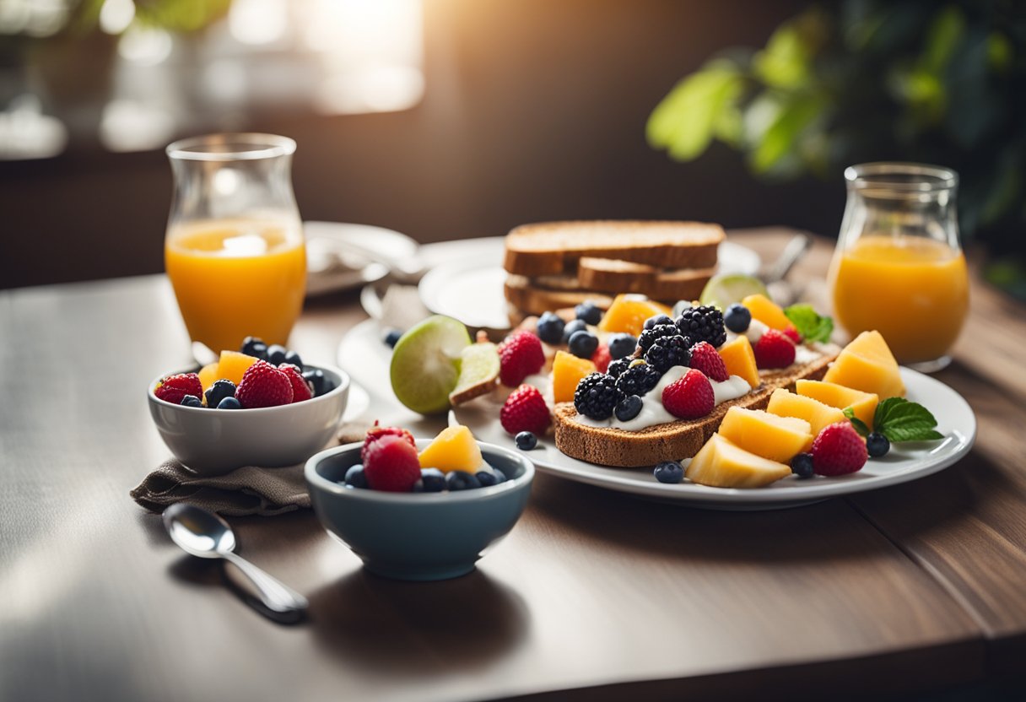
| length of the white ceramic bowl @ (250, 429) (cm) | 8.5 |
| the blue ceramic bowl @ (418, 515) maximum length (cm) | 8.4 |
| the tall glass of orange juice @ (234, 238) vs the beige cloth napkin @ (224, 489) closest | beige cloth napkin |
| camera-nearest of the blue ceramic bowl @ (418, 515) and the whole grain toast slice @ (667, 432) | blue ceramic bowl |
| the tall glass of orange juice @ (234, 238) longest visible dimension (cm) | 12.7 |
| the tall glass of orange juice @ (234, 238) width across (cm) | 8.3 |
